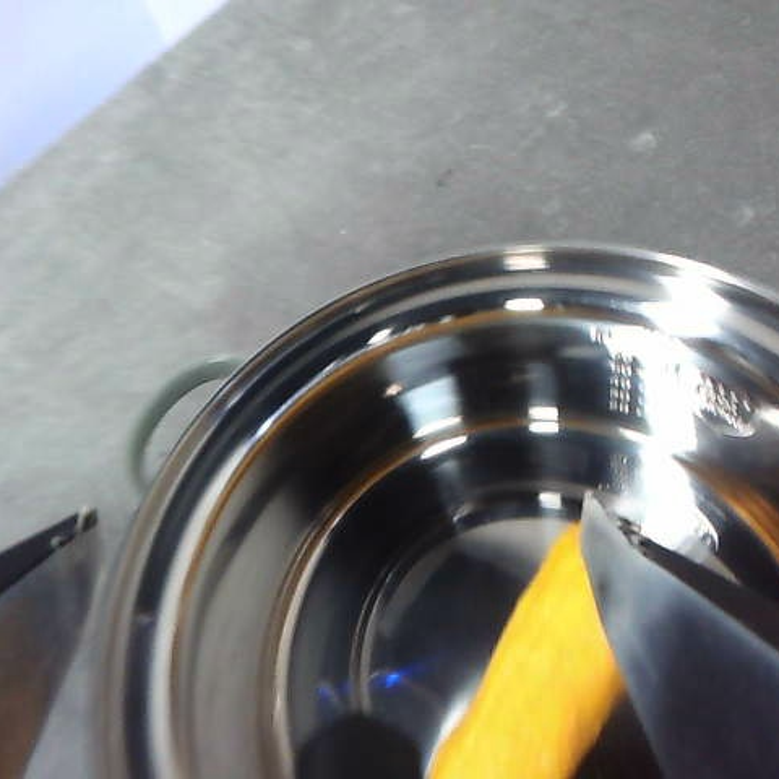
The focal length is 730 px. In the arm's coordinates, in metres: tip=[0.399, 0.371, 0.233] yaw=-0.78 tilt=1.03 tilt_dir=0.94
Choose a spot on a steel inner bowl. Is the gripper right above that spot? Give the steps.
Steel inner bowl: pixel (343, 528)
Spot straight below the gripper: (470, 751)
Offset right in the picture ≈ -0.038 m
Offset up in the picture ≈ 0.074 m
Picture right, in the arm's axes = (cos(yaw), sin(yaw)) = (cos(-0.78), sin(-0.78)) = (0.711, -0.703)
Picture up, in the arm's axes = (-sin(yaw), cos(yaw)) = (0.703, 0.711)
Move = offset right × picture right + offset up × picture up = -0.038 × (0.711, -0.703) + 0.074 × (0.703, 0.711) = (0.025, 0.079) m
Target = tip + move = (0.399, 0.371) + (0.025, 0.079) = (0.424, 0.450) m
Distance to move = √(0.025² + 0.079²) = 0.083 m
Lined up (within 0.02 m)? 0.083 ≥ 0.02, so no
